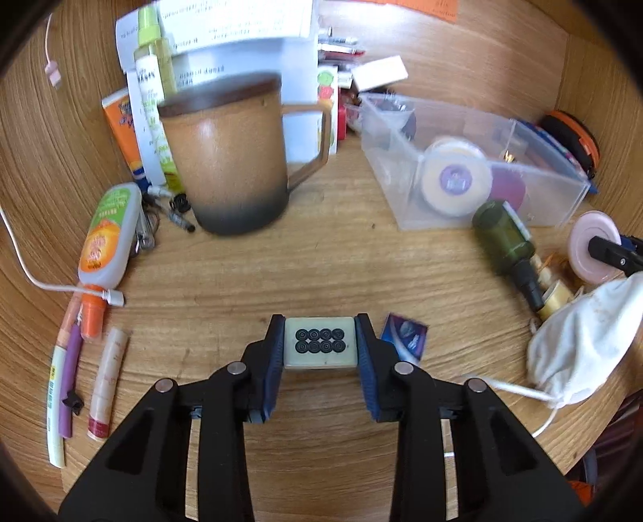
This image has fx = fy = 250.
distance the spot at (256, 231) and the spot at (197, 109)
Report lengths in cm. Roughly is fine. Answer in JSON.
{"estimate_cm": 11}
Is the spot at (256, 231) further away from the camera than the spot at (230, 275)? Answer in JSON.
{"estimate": true}
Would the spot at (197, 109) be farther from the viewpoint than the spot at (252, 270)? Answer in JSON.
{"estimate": false}
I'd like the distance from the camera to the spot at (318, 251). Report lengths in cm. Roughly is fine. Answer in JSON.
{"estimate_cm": 18}
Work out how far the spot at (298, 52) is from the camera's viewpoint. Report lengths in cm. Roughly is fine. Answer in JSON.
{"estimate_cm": 17}
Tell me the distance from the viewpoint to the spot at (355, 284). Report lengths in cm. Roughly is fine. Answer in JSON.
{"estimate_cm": 16}
